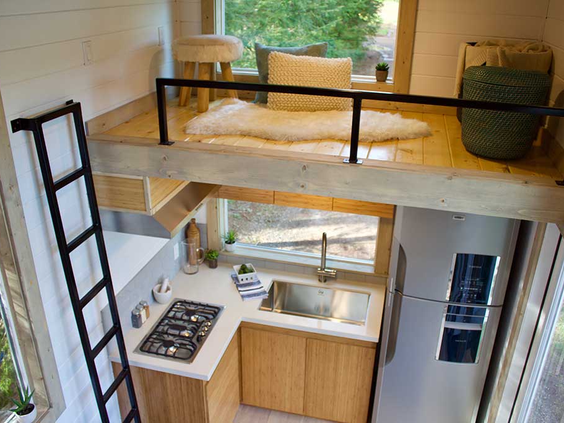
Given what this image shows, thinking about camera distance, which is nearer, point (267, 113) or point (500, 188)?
point (500, 188)

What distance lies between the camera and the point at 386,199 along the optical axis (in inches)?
91.1

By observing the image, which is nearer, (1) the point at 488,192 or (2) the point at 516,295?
(1) the point at 488,192

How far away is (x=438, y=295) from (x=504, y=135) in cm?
111

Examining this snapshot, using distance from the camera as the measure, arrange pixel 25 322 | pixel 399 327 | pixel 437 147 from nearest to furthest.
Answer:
pixel 25 322 → pixel 437 147 → pixel 399 327

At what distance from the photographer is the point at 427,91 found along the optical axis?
10.6 ft

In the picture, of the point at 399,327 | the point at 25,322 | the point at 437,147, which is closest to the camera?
the point at 25,322

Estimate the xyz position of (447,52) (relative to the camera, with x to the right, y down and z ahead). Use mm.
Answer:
(1000, -959, 3133)

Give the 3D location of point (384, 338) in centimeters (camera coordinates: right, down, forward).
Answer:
(64, 80, 326)

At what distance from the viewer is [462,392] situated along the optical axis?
325cm

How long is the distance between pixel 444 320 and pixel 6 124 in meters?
2.51

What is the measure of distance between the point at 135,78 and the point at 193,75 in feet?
1.24

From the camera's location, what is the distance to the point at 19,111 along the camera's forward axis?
204 centimetres

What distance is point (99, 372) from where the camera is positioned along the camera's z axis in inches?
114

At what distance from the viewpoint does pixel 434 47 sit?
3.14m

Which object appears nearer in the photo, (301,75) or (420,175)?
(420,175)

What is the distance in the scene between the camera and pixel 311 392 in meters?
3.56

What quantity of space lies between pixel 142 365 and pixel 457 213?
6.50 ft

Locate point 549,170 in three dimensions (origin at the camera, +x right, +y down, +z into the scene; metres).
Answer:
(1.20, -0.19, 2.33)

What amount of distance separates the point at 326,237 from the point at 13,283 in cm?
225

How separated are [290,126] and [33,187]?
127 cm

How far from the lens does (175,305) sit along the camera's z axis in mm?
3538

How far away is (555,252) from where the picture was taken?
2.32 metres
